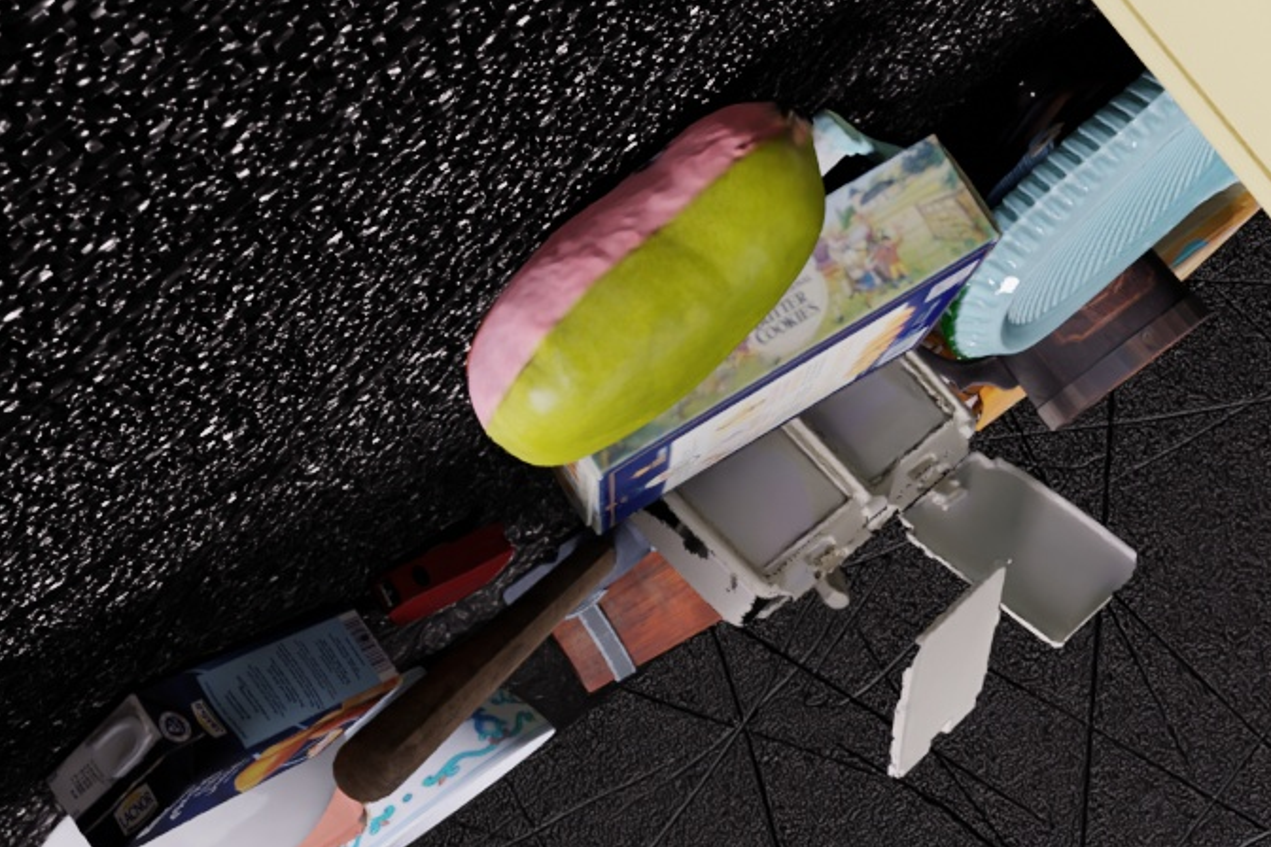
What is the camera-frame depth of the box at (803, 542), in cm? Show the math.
Edge pixels: (716, 461), (968, 714)
Actual size across the line of sight ≈ 14.1 cm
Size in pixels = √((968 − 716)² + (714 − 461)²) = 357 px
Focal length ≈ 1740 px
Depth = focal length × actual size ÷ size in pixels = 1740 × 14.1 ÷ 357 = 68.7 cm
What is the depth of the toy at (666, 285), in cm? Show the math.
Edge pixels: (476, 418), (815, 154)
Actual size across the line of sight ≈ 10.9 cm
Size in pixels = √((815 − 476)² + (418 − 154)²) = 430 px
Depth = focal length × actual size ÷ size in pixels = 1740 × 10.9 ÷ 430 = 44.1 cm
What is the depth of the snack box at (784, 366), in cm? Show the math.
Edge pixels: (954, 160), (595, 530)
Actual size across the line of sight ≈ 17.6 cm
Size in pixels = √((954 − 595)² + (530 − 160)²) = 516 px
Depth = focal length × actual size ÷ size in pixels = 1740 × 17.6 ÷ 516 = 59.3 cm
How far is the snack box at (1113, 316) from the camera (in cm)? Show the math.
Edge pixels: (934, 368), (1258, 206)
Actual size across the line of sight ≈ 18.6 cm
Size in pixels = √((1258 − 934)² + (368 − 206)²) = 362 px
Depth = focal length × actual size ÷ size in pixels = 1740 × 18.6 ÷ 362 = 89.4 cm
